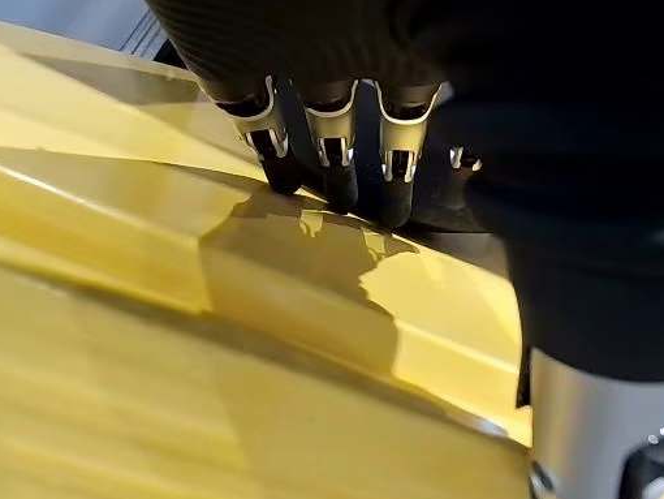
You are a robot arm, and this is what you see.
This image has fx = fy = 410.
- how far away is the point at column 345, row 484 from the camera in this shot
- It's about 9.6 centimetres away.
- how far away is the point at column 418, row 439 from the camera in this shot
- It's about 9.0 centimetres away.
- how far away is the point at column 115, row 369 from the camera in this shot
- It's about 9.0 centimetres away.
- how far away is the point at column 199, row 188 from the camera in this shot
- It's about 12.5 centimetres away.
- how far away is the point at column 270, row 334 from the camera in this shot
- It's about 8.8 centimetres away.
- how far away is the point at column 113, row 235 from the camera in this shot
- It's about 8.7 centimetres away.
